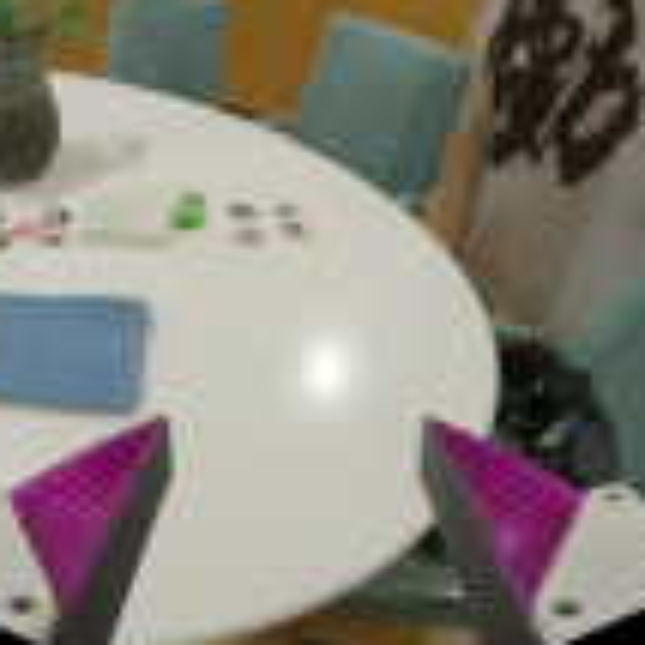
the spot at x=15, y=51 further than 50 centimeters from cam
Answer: Yes.
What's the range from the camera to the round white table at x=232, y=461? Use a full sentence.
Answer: The distance between the lens and the round white table at x=232, y=461 is 55.6 centimeters.
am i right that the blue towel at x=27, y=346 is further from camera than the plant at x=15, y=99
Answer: No.
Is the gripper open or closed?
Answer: The gripper is open.
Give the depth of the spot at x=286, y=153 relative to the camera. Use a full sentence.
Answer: By my estimate, the spot at x=286, y=153 is 110.6 centimeters from the camera.
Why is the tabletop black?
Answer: It's white, not black.
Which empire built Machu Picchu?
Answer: The Inca Empire built Machu Picchu.
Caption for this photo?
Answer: Gripper over a table with small items
